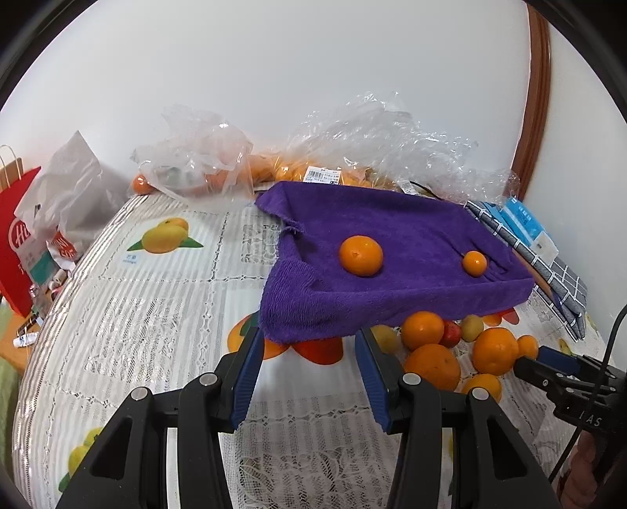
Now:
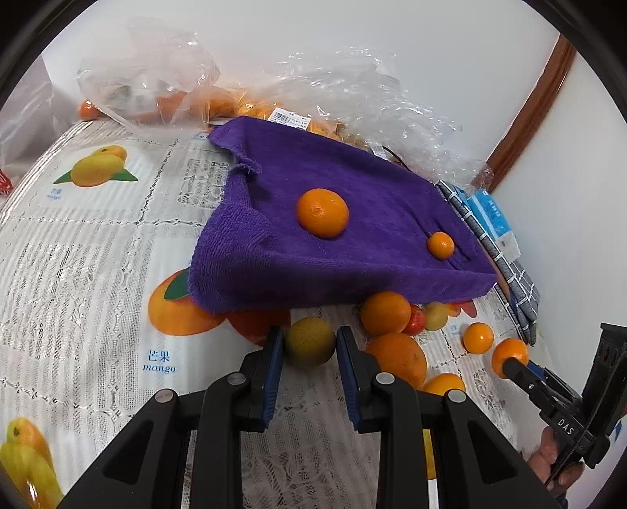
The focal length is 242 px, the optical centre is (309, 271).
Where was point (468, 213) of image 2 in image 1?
[499, 226]
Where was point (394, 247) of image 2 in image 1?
[430, 274]
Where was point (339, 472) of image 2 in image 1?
[386, 465]
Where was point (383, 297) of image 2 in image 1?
[418, 316]
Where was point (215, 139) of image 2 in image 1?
[262, 205]
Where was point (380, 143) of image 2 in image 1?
[407, 179]
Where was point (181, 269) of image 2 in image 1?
[252, 313]
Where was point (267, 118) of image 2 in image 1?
[303, 178]
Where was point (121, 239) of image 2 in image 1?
[198, 293]
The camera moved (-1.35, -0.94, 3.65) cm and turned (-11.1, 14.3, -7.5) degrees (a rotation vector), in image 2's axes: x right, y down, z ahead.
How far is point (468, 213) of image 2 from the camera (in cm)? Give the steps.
Match in image 1: (499, 226)
Lens distortion: too large to triangulate
Depth ≈ 32.6 cm
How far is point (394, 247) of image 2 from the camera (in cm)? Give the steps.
Match in image 1: (430, 274)
Lens distortion: too large to triangulate
Depth ≈ 23.1 cm
